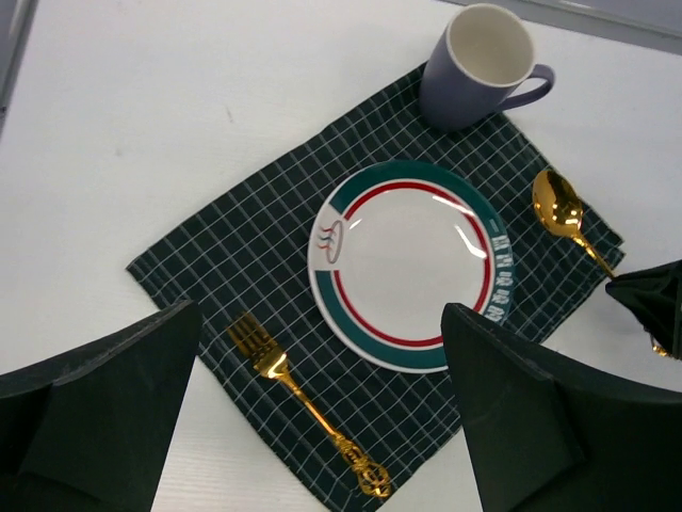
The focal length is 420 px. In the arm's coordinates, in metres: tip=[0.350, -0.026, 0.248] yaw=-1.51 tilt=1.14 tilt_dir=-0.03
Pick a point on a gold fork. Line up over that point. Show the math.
Gold fork: pixel (249, 336)
Spot straight below the gripper: (280, 345)
Error right in the picture ≈ -0.027 m
Error up in the picture ≈ 0.007 m
Picture right, in the arm's axes = (cos(yaw), sin(yaw)) = (cos(-1.51), sin(-1.51)) = (0.061, -0.998)
Picture up, in the arm's axes = (-sin(yaw), cos(yaw)) = (0.998, 0.061)
Move = error right × picture right + error up × picture up = -0.027 × (0.061, -0.998) + 0.007 × (0.998, 0.061) = (0.005, 0.027) m
Goal = tip + move = (0.350, -0.026) + (0.005, 0.027) = (0.355, 0.001) m
Length of the move = √(0.005² + 0.027²) = 0.027 m
Lined up before moving (within 0.02 m)? 0.027 ≥ 0.02, so no
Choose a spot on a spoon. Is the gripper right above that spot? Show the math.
Spoon: pixel (557, 205)
Spot straight below the gripper: (280, 345)
Error right in the picture ≈ 0.240 m
Error up in the picture ≈ 0.122 m
Picture right, in the arm's axes = (cos(yaw), sin(yaw)) = (cos(-1.51), sin(-1.51)) = (0.061, -0.998)
Picture up, in the arm's axes = (-sin(yaw), cos(yaw)) = (0.998, 0.061)
Move = error right × picture right + error up × picture up = 0.240 × (0.061, -0.998) + 0.122 × (0.998, 0.061) = (0.136, -0.232) m
Goal = tip + move = (0.350, -0.026) + (0.136, -0.232) = (0.486, -0.258) m
Length of the move = √(0.136² + (-0.232)²) = 0.269 m
Lined up (within 0.02 m)? 0.269 ≥ 0.02, so no
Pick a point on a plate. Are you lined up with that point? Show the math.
Plate: pixel (408, 240)
Spot straight below the gripper: (280, 345)
Error right in the picture ≈ 0.118 m
Error up in the picture ≈ 0.100 m
Picture right, in the arm's axes = (cos(yaw), sin(yaw)) = (cos(-1.51), sin(-1.51)) = (0.061, -0.998)
Picture up, in the arm's axes = (-sin(yaw), cos(yaw)) = (0.998, 0.061)
Move = error right × picture right + error up × picture up = 0.118 × (0.061, -0.998) + 0.100 × (0.998, 0.061) = (0.107, -0.112) m
Goal = tip + move = (0.350, -0.026) + (0.107, -0.112) = (0.457, -0.138) m
Length of the move = √(0.107² + (-0.112)²) = 0.155 m
Lined up (within 0.02 m)? 0.155 ≥ 0.02, so no
